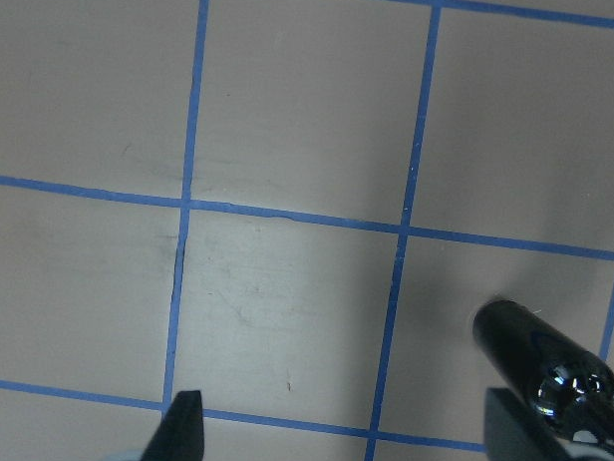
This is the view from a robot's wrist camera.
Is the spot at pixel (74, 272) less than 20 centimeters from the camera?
nope
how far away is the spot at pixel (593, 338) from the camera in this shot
51.3 centimeters
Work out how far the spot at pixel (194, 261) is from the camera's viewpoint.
51.4 centimeters
